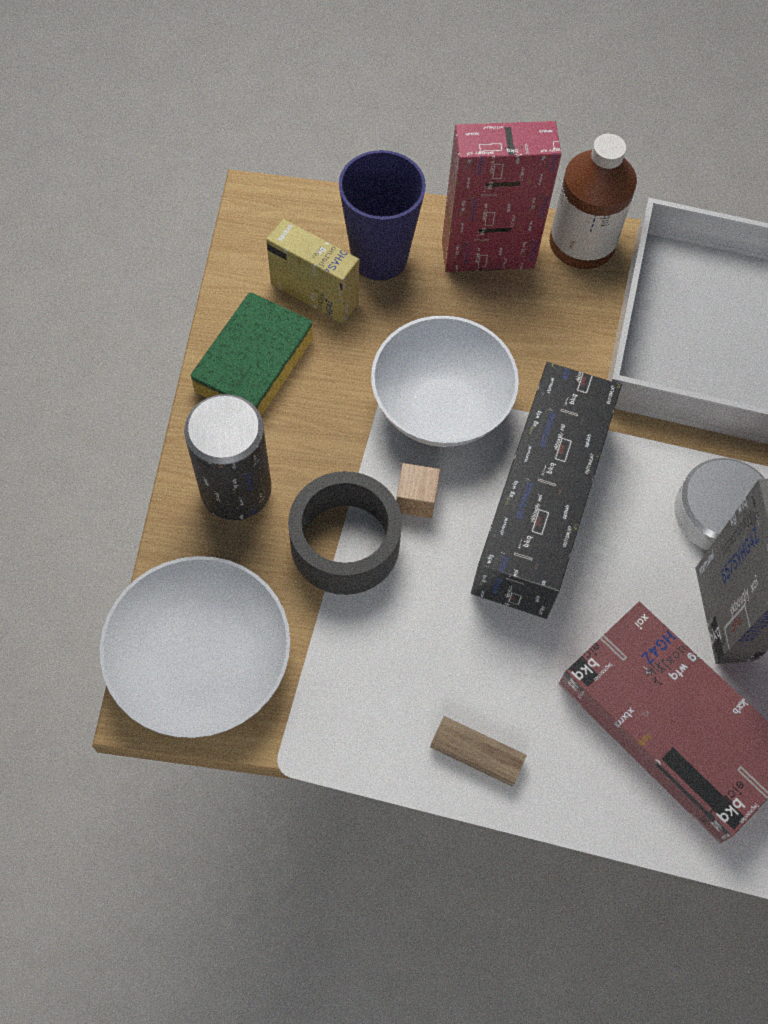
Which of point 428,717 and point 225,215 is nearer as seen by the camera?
point 428,717

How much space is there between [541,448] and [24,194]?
147.1 cm

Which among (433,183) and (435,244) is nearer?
(435,244)

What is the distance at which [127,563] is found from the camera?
1862 mm

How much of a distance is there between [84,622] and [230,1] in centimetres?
132.8

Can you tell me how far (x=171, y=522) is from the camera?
1.077 m

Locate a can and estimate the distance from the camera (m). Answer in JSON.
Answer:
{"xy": [229, 456], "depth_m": 0.970}

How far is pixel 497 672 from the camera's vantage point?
102.5cm

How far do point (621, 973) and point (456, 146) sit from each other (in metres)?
1.151

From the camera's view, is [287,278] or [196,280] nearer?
[287,278]

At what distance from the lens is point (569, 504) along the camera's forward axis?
101.5 centimetres

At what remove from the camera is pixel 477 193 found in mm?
1092

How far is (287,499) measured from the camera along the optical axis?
42.91 inches

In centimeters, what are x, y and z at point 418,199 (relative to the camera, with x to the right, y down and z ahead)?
(3.2, -29.1, 109.8)

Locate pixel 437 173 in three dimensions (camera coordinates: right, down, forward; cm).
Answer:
(10.0, -63.2, 220.4)

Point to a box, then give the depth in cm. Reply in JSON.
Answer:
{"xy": [546, 491], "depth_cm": 102.0}

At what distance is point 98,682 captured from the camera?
5.841 ft

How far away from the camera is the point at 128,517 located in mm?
1895

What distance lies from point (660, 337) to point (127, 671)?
605mm
